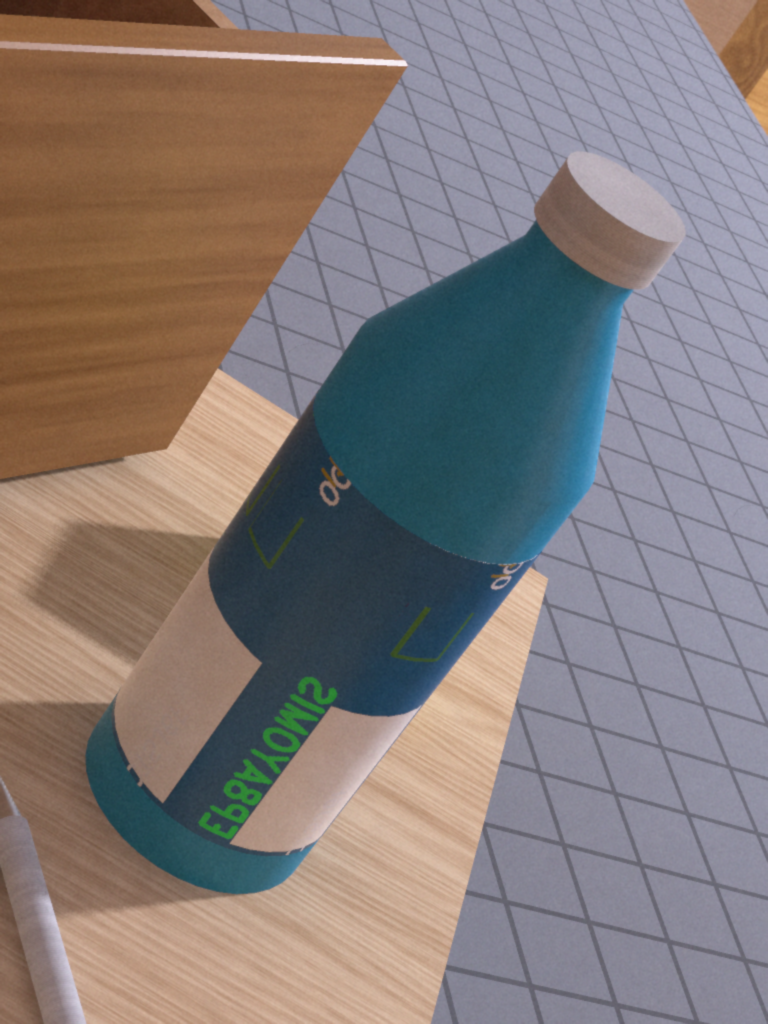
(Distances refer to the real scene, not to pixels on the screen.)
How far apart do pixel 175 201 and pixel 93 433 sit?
89mm

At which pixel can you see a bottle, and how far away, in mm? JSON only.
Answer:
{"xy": [378, 542], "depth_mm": 468}

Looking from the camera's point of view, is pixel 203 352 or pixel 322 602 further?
pixel 203 352

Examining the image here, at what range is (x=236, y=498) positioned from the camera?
26.11 inches

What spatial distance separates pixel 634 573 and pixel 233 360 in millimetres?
163

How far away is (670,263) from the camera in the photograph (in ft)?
3.329

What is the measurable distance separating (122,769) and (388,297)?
34.4 centimetres

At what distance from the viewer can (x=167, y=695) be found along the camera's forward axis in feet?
1.670

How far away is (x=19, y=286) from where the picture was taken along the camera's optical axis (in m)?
0.530

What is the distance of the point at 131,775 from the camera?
20.42 inches

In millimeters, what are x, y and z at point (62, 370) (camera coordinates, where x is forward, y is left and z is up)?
(573, 86, 38)

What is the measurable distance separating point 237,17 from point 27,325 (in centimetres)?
44.7

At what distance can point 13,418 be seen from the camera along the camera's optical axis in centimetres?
57.4

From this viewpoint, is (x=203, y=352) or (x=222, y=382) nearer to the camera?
(x=203, y=352)

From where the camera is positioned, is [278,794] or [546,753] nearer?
[278,794]

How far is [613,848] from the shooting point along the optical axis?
2.070ft

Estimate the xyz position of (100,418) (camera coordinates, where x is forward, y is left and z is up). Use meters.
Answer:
(0.607, 0.080, 0.026)

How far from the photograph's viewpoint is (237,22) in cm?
95.2
